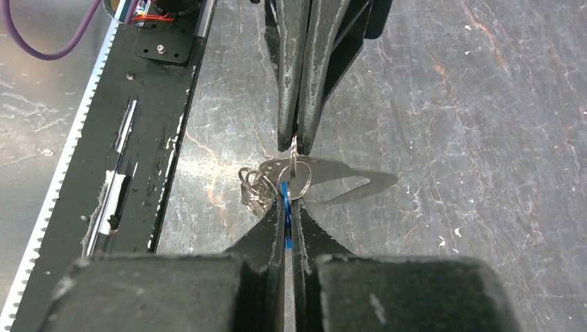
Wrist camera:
<question>Guess how far the spot at x=74, y=121 is from the lens.</question>
<answer>36.3cm</answer>
<question>Depth of the spot at x=187, y=187 from the viewer?</question>
<answer>35.4cm</answer>
<question>Q: distance between the spot at x=444, y=247 and the spot at x=578, y=204?</question>
<answer>19.8cm</answer>
<question>depth from camera for the spot at x=578, y=204</question>
<answer>38.7cm</answer>
<question>So how far is the spot at x=187, y=187 from the spot at x=74, y=121?</question>
<answer>16.5cm</answer>
